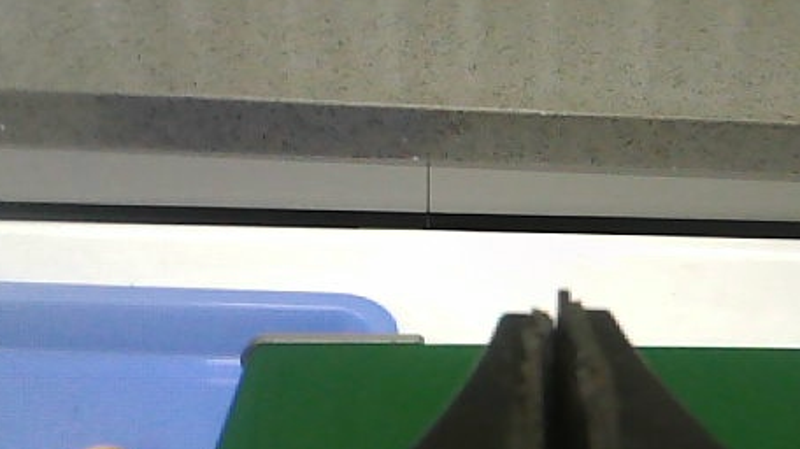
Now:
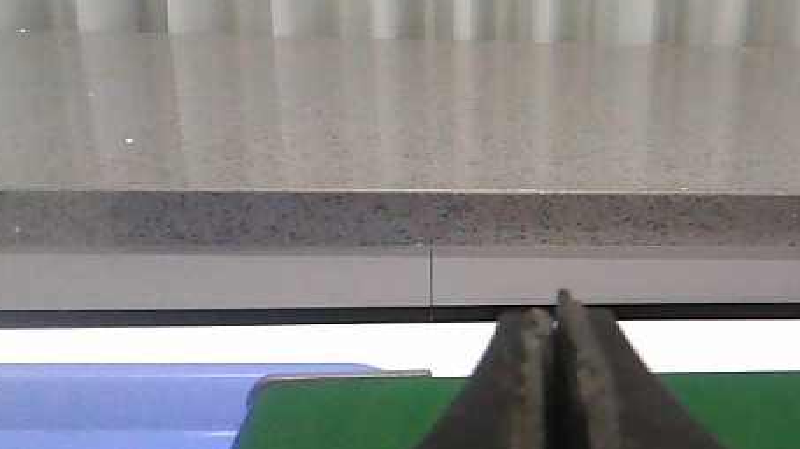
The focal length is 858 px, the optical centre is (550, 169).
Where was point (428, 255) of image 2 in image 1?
[426, 166]
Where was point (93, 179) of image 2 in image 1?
[77, 78]
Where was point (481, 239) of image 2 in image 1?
[479, 154]
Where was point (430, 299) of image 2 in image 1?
[427, 206]
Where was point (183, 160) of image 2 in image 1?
[170, 52]
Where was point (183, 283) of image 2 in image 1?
[177, 183]
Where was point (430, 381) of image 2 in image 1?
[423, 351]
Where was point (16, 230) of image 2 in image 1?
[2, 128]
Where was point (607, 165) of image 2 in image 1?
[614, 76]
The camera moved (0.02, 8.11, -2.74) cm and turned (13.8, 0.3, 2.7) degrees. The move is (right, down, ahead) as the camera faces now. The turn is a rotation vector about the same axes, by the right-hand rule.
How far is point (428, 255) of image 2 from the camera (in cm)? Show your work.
Same point in image 1: (426, 166)
Lens distortion: small
Without the rotation = (426, 166) rotated by (-13.8, -0.3, -2.7) degrees = (423, 383)
Disparity in y = 383 - 255 = 128 px
Pixels from centre = 383 - 169 = 214 px
Depth = (focal length * move down - pixels from centre * move ahead) / disparity = (858 * 8.11 - 214 * (-2.74)) / 128 = (6958.38 - (-586.36)) / 128 = 7544.74 / 128 = 58.9 cm
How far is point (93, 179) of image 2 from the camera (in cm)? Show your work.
Same point in image 1: (77, 78)
Lens distortion: small
Without the rotation = (77, 78) rotated by (-13.8, -0.3, -2.7) degrees = (69, 309)
Disparity in y = 309 - 179 = 130 px
Pixels from centre = 309 - 169 = 140 px
Depth = (focal length * move down - pixels from centre * move ahead) / disparity = (858 * 8.11 - 140 * (-2.74)) / 130 = (6958.38 - (-383.6)) / 130 = 7341.98 / 130 = 56.5 cm
